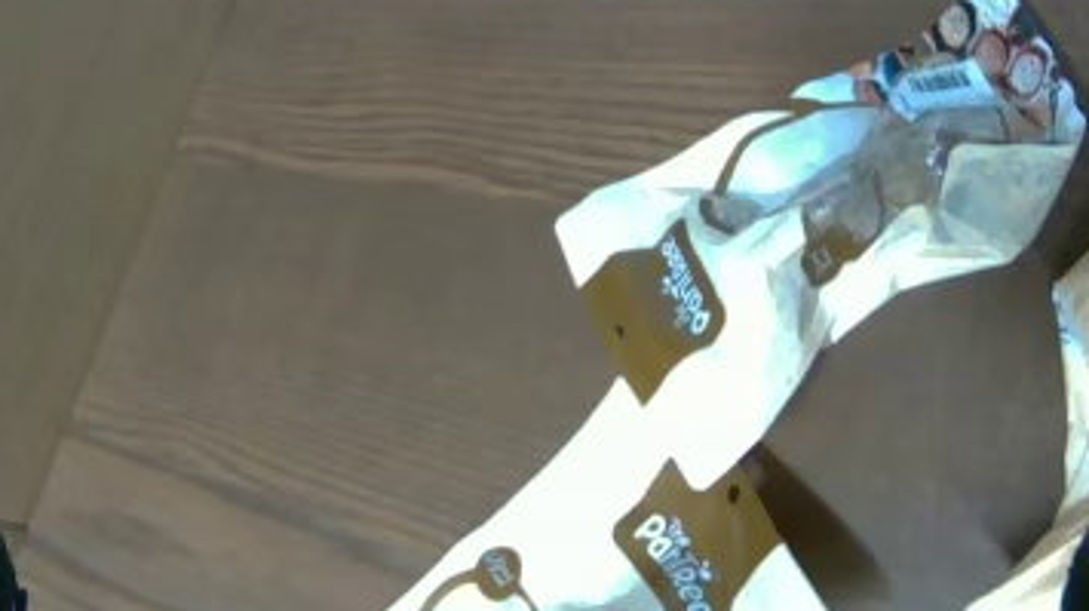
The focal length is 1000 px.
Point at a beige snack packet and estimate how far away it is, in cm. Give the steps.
Pixel: (866, 191)
Edge pixels: (617, 359), (1069, 87)
Span in the image = √((1069 - 617)² + (359 - 87)²) = 528 px
True span ≈ 20.9 cm
Distance = focal length × true span / span in the image = 1000 × 20.9 / 528 = 39.6 cm
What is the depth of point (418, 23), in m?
0.60
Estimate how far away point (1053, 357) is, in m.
0.38
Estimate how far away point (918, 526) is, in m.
0.38
